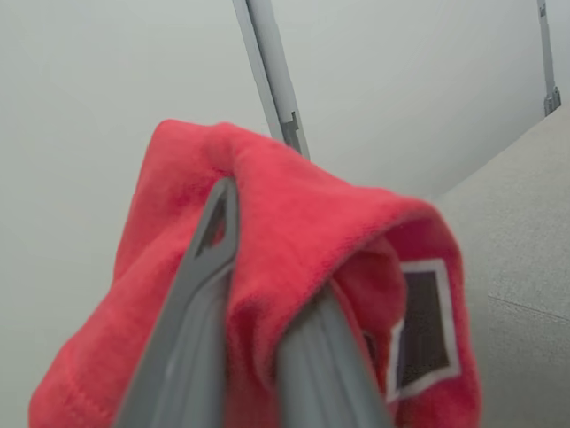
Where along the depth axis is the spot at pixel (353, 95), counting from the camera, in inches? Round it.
34 inches

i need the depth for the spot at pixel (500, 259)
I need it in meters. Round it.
0.50 meters

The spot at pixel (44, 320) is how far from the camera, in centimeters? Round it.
57 centimeters

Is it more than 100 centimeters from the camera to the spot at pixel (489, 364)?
No

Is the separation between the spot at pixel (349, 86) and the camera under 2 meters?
Yes

